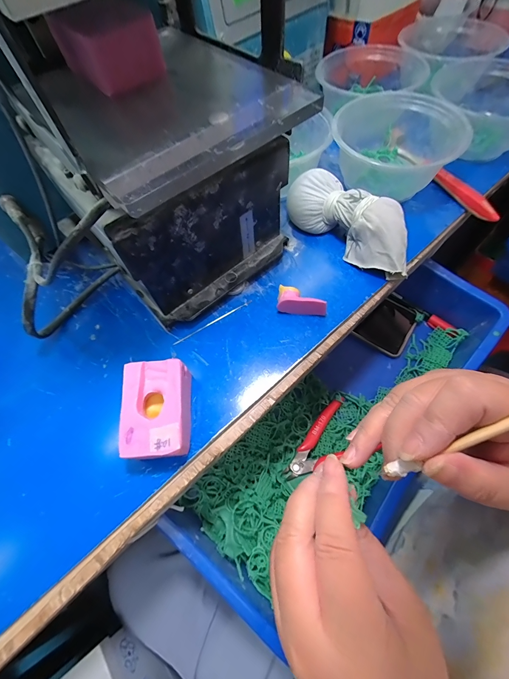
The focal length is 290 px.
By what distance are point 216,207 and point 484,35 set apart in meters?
0.521

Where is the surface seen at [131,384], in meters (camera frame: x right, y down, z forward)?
(-0.094, 0.035, 0.222)

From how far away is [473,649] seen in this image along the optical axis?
0.167 meters

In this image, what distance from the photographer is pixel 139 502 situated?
21.7 cm

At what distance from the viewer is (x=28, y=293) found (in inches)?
9.17

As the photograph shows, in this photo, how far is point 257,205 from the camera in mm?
252

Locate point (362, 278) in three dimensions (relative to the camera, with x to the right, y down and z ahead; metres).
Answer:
(0.110, -0.062, 0.294)

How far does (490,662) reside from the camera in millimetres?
156

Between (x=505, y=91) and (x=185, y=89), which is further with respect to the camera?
(x=505, y=91)

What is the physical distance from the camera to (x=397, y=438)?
0.500 feet

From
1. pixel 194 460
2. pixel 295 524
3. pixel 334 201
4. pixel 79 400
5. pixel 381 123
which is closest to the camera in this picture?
pixel 295 524

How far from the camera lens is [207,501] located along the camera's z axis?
32.1cm

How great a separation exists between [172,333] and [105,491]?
14.0cm

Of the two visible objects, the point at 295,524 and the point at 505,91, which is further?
the point at 505,91

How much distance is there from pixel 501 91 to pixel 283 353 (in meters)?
0.458

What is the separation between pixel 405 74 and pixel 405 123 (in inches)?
4.48

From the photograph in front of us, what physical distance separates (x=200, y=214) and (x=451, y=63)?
409mm

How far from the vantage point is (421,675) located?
115 mm

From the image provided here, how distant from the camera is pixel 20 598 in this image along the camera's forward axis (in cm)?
19.3

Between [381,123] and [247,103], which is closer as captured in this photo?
[247,103]

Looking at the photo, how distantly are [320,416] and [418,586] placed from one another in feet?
0.559

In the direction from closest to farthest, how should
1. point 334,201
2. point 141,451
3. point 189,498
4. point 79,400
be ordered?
point 141,451
point 79,400
point 334,201
point 189,498

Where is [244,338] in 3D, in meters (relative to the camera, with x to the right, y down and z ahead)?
(-0.009, -0.001, 0.273)
